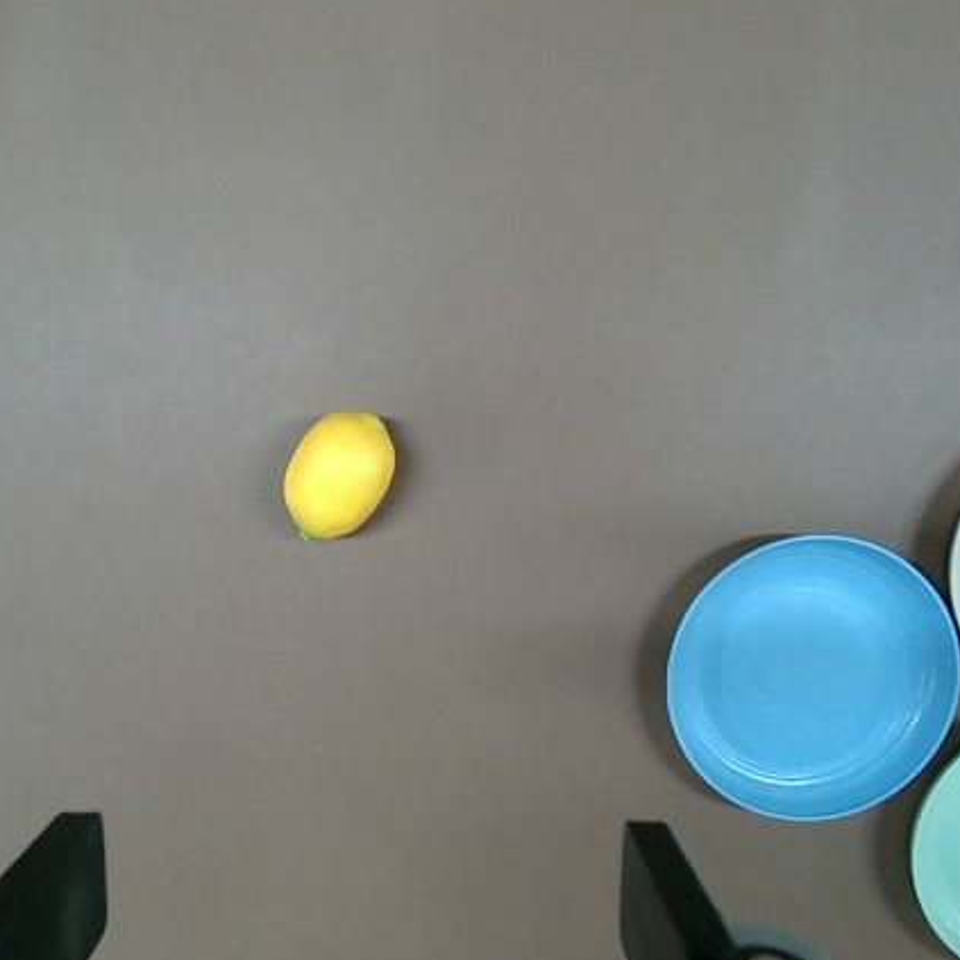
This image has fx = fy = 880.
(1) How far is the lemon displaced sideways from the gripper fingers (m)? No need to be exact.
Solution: Left by 0.04 m
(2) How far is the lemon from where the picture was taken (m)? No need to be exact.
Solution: 0.54 m
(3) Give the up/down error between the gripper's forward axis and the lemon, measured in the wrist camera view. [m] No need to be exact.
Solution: Up by 0.07 m
